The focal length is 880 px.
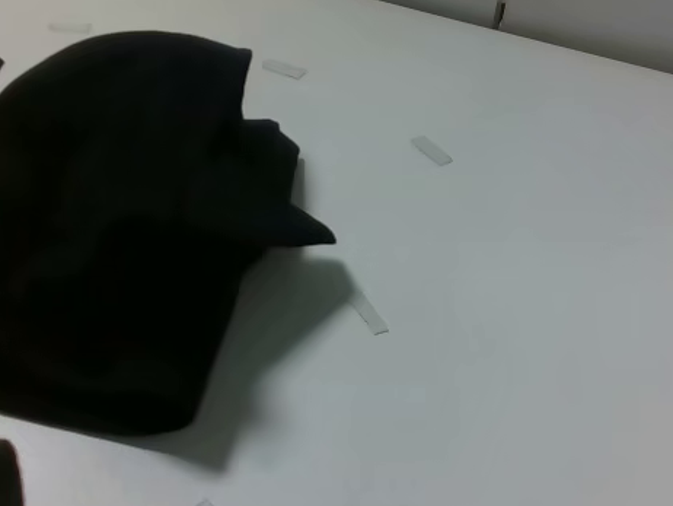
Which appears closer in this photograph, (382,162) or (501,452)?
(501,452)

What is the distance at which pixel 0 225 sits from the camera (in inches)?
17.72

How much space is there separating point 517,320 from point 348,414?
116 mm

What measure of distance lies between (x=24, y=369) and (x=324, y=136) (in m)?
0.26

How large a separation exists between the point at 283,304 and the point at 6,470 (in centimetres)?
37.2

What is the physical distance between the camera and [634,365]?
479 mm

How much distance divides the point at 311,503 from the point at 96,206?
18.2cm

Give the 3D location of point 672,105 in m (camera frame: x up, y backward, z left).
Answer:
(0.106, -0.645, -0.241)

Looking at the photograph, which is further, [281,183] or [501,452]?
[281,183]

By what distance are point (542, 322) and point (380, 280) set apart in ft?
0.31

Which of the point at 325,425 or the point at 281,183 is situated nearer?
the point at 325,425

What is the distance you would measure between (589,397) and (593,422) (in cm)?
1.5

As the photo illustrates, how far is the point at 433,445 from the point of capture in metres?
0.43

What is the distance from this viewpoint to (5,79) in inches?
24.25

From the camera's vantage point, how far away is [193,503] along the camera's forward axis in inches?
15.97

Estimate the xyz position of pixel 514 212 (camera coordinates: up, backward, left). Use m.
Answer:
(0.026, -0.556, -0.112)

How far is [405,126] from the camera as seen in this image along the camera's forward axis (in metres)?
0.61

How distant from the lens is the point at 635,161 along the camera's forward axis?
599 millimetres

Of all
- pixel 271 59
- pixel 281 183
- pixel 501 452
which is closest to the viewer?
pixel 501 452

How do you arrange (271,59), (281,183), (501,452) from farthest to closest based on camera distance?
(271,59) > (281,183) > (501,452)

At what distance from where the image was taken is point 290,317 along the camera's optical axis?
48.6cm

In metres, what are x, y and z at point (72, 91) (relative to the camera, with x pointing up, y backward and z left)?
(0.084, -0.465, 0.137)

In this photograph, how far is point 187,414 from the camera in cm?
43.1
